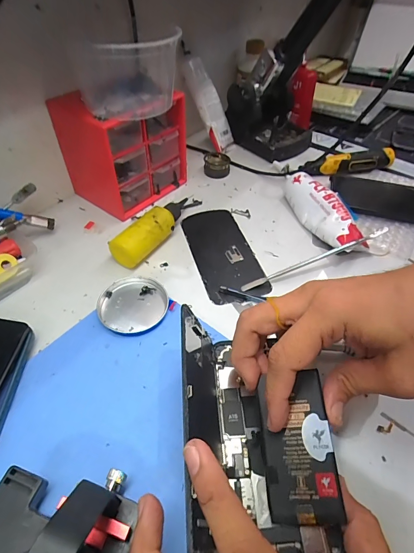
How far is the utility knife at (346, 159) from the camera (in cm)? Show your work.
Edges: (298, 168), (394, 158)
Real span parallel to the image plane ≈ 14.4 cm
Span in pixels = √((394 − 298)² + (168 − 158)²) = 97 px
Focal length ≈ 320 px
Distance from the camera = focal length × real span ÷ span in pixels = 320 × 14.4 ÷ 97 = 47.5 cm
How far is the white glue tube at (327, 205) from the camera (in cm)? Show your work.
Edges: (294, 174), (345, 244)
Real span parallel to the image plane ≈ 10.7 cm
Span in pixels = √((345 − 294)² + (244 − 174)²) = 87 px
Distance from the camera = focal length × real span ÷ span in pixels = 320 × 10.7 ÷ 87 = 39.4 cm
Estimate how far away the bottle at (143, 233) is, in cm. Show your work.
Edges: (113, 258), (187, 198)
Real span parallel to the image plane ≈ 11.1 cm
Span in pixels = √((187 − 113)² + (258 − 198)²) = 95 px
Distance from the camera = focal length × real span ÷ span in pixels = 320 × 11.1 ÷ 95 = 37.4 cm
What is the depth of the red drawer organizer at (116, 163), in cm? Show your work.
Edges: (47, 111), (185, 111)
Real span parallel to the image plane ≈ 17.8 cm
Span in pixels = 185 − 47 = 138 px
Distance from the camera = focal length × real span ÷ span in pixels = 320 × 17.8 ÷ 138 = 41.3 cm
